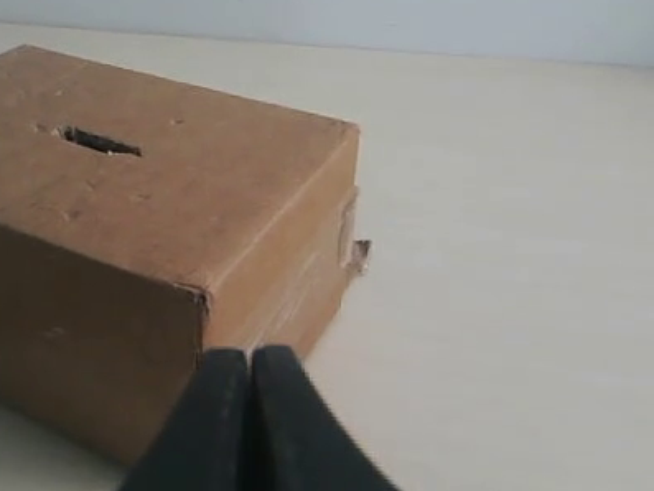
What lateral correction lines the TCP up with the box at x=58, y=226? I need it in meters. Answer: 0.063 meters left
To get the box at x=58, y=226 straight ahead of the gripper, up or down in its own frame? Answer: down
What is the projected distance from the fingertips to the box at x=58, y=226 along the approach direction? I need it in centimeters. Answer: 16.4 centimeters
